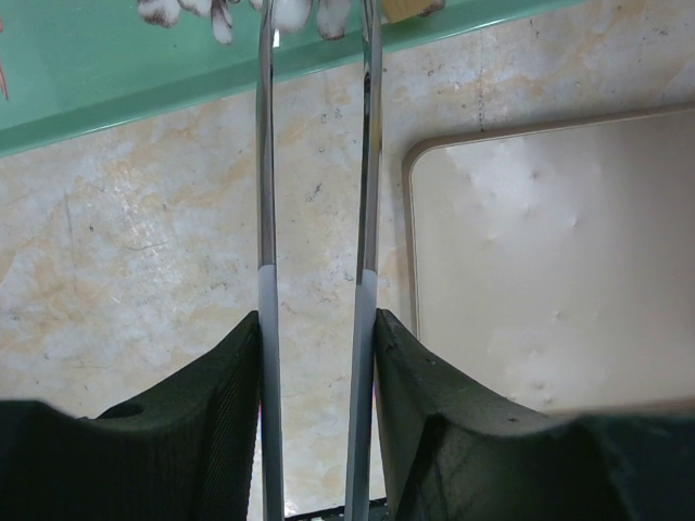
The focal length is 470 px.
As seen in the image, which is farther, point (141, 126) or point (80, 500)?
point (141, 126)

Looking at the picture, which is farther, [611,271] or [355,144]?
[611,271]

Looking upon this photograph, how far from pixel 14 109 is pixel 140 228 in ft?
0.260

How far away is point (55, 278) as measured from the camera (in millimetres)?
251

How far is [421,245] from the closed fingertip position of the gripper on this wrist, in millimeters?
121

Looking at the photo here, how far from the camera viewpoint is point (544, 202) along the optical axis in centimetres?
24.9

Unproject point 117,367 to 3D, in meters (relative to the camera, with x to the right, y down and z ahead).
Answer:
(-0.141, 0.065, 0.278)

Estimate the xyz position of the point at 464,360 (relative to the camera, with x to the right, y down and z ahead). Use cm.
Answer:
(7.0, 6.1, 28.9)

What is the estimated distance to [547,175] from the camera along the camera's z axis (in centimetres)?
24.4

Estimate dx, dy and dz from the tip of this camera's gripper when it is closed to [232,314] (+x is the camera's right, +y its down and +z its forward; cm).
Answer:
(-5.7, 1.2, 11.8)

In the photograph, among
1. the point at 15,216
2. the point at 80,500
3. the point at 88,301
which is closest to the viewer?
the point at 80,500

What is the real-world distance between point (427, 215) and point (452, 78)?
0.068 m

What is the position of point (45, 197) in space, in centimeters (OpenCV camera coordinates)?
(-15.7, -3.3, 23.3)

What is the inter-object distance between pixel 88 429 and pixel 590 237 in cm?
26.9

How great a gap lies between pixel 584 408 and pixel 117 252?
301 mm

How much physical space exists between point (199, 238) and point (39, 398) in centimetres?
15.8

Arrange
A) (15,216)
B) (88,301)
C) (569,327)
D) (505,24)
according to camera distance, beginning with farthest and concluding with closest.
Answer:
(569,327) > (88,301) > (15,216) > (505,24)

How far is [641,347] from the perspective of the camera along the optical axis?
29.1cm

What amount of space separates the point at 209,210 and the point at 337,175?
6.9cm

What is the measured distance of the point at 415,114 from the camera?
0.747ft

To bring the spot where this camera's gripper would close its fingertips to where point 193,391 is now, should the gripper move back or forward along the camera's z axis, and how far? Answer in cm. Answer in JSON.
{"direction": "back", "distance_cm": 6.7}

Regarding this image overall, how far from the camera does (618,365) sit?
296 millimetres

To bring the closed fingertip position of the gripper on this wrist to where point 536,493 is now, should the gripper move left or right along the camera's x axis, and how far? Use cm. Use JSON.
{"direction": "right", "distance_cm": 2.7}

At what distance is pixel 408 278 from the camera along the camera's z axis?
264 mm

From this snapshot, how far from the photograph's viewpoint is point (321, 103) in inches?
8.78

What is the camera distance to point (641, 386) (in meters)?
0.304
